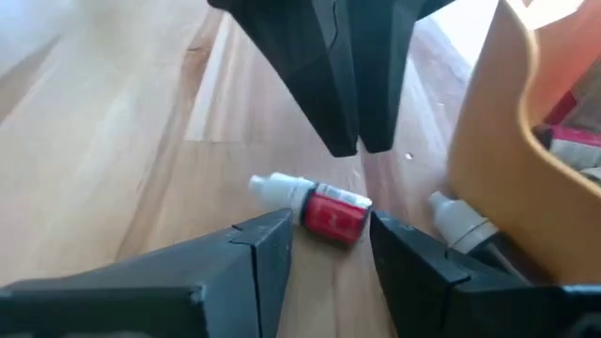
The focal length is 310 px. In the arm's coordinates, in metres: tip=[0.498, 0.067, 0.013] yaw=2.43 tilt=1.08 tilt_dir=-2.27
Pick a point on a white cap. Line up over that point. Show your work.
White cap: pixel (279, 192)
Going straight down, the gripper lands at: (334, 220)
Error right in the image ≈ -0.022 m
Error up in the image ≈ 0.014 m
Image right, in the arm's axes = (cos(yaw), sin(yaw)) = (cos(2.43), sin(2.43)) = (-0.757, 0.653)
Image up, in the arm's axes = (-sin(yaw), cos(yaw)) = (-0.653, -0.757)
Move = error right × image right + error up × image up = -0.022 × (-0.757, 0.653) + 0.014 × (-0.653, -0.757) = (0.008, -0.025) m
Target = tip + move = (0.498, 0.067) + (0.008, -0.025) = (0.506, 0.042) m
Length of the move = √(0.008² + (-0.025)²) = 0.026 m
Lined up before moving (within 0.02 m)? 0.026 ≥ 0.02, so no
